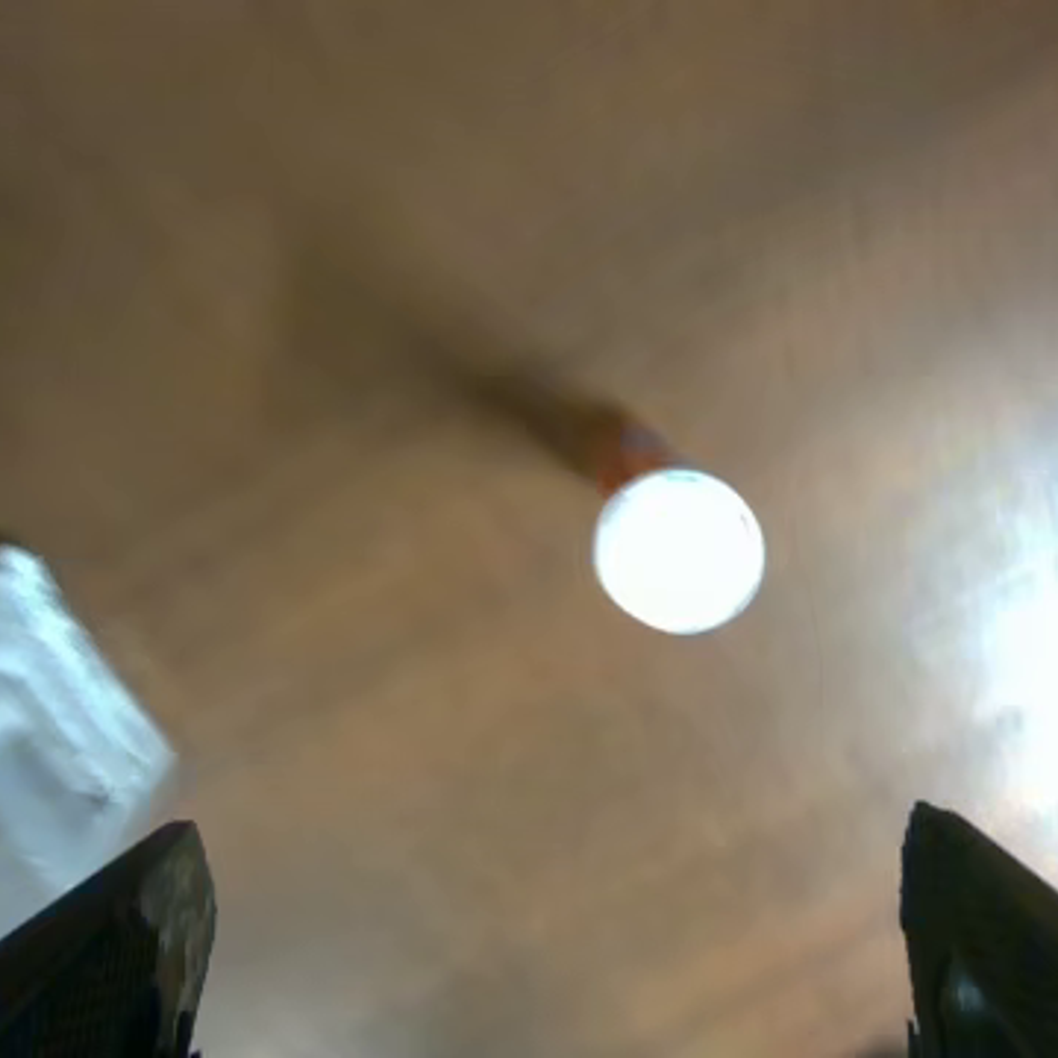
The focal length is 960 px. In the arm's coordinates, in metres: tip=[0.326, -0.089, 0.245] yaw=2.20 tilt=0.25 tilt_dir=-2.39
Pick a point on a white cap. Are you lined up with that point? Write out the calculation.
White cap: at (680, 553)
Spot straight below the gripper: (544, 492)
Gap right in the picture ≈ 0.031 m
Gap up in the picture ≈ 0.007 m (as if seen from straight overhead; perspective puts the point's pixel below the landing spot)
Picture right, in the arm's axes = (cos(yaw), sin(yaw)) = (cos(2.20), sin(2.20)) = (-0.589, 0.808)
Picture up, in the arm's axes = (-sin(yaw), cos(yaw)) = (-0.808, -0.589)
Move = gap right * picture right + gap up * picture up = 0.031 * (-0.589, 0.808) + 0.007 * (-0.808, -0.589) = (-0.024, 0.021) m
New position = tip + move = (0.326, -0.089) + (-0.024, 0.021) = (0.302, -0.068) m
Length of the move = sqrt((-0.024)^2 + 0.021^2) = 0.032 m
Lined up (within 0.02 m)? 0.032 >= 0.02, so no
